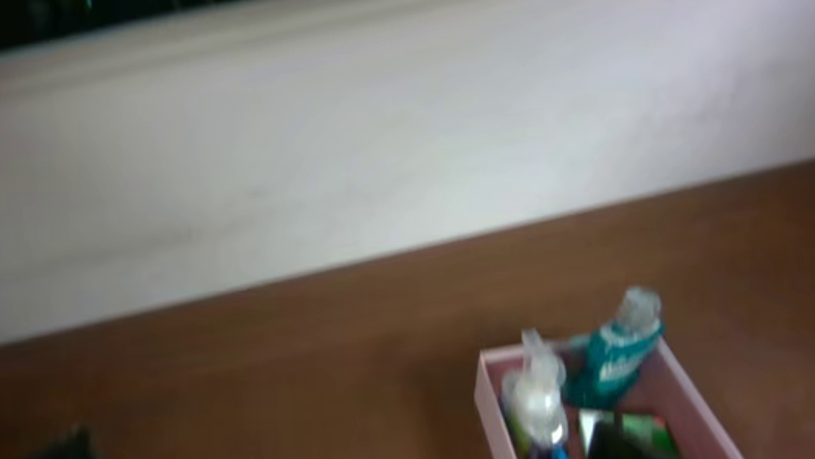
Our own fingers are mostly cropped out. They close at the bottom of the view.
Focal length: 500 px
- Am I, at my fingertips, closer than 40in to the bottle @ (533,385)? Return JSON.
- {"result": true}
